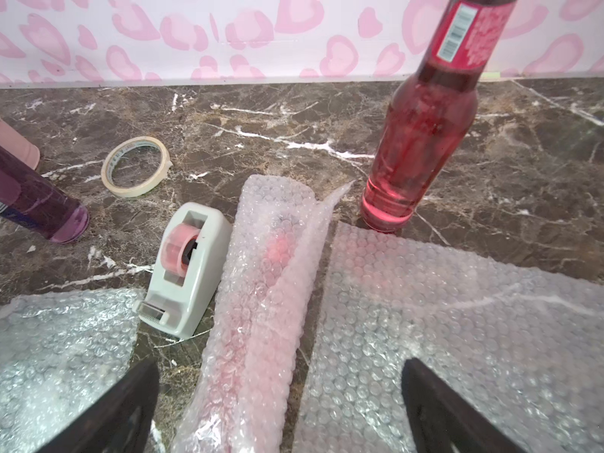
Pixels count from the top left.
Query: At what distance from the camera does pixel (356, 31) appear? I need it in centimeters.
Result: 37.4 centimeters.
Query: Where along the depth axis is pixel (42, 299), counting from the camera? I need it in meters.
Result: 0.256 meters.
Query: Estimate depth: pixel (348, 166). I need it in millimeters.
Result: 325 millimeters.
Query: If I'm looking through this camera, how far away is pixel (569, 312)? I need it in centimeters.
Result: 24.5 centimeters.
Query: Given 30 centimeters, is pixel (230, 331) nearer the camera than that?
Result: Yes.
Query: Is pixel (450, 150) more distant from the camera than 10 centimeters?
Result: Yes.
